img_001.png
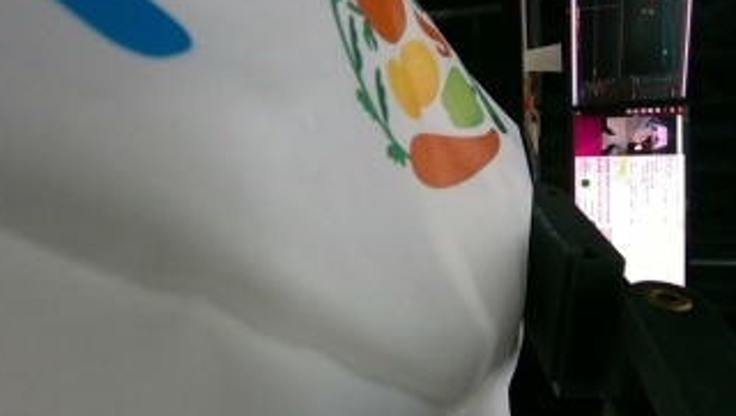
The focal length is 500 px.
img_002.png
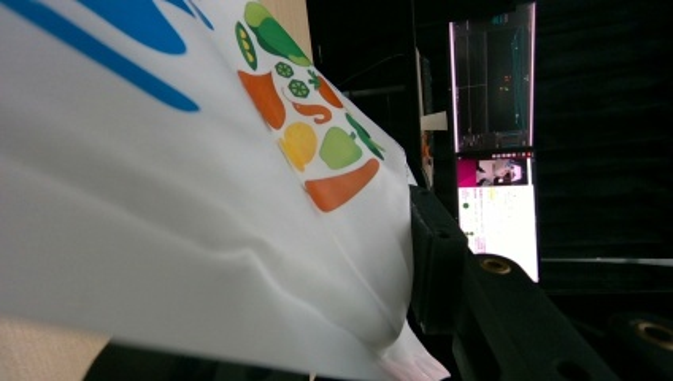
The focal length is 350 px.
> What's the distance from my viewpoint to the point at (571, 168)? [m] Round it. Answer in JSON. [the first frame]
{"estimate_m": 4.3}
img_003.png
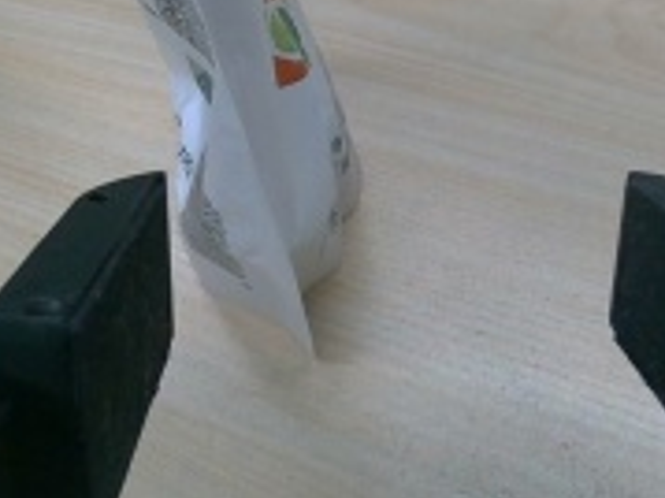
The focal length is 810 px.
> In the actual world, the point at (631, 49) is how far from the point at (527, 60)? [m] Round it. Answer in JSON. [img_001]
{"estimate_m": 0.9}
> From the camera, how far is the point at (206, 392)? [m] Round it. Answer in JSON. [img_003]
{"estimate_m": 0.2}
